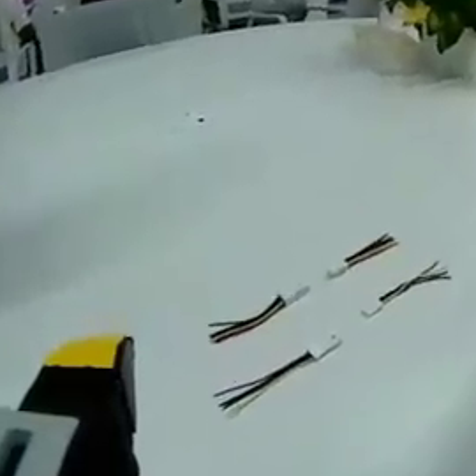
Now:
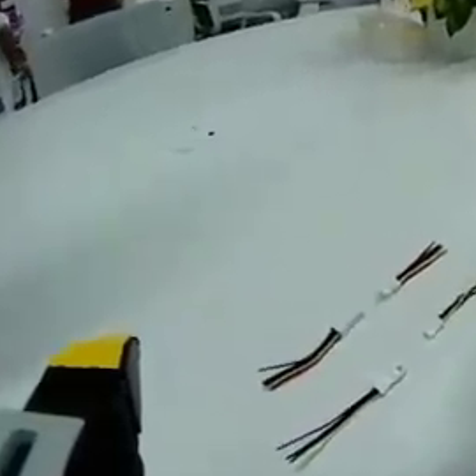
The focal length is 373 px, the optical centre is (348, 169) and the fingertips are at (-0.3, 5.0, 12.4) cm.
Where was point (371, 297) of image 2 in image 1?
[320, 274]
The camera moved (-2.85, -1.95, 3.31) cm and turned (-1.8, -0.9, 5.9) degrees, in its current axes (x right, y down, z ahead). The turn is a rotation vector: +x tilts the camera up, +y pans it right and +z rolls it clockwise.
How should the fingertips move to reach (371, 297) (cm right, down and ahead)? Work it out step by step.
Match in image 1: (320, 274)
Lens distortion: small
Without the rotation = (320, 274) rotated by (1.8, 0.9, -5.9) degrees = (336, 263)
Disparity in x = 336 − 371 = -35 px
Pixels from centre = 336 − 348 = -12 px
Depth = (focal length × move right − pixels from centre × move ahead) / disparity = (373 × (-2.85) − (-12) × 3.31) / (-35) = (-1063.05 − (-39.72)) / (-35) = -1023.33 / (-35) = 29.2 cm
Right of the camera ≈ 1.9 cm
Down from the camera ≈ 10.4 cm
From the fingertips = (right, down, depth) − fingertips = (1.9, 10.4, 29.2) − (-0.3, 5.0, 12.4) = (2.2, 5.4, 16.8) cm
Would the fingertips close on that exact spot? no
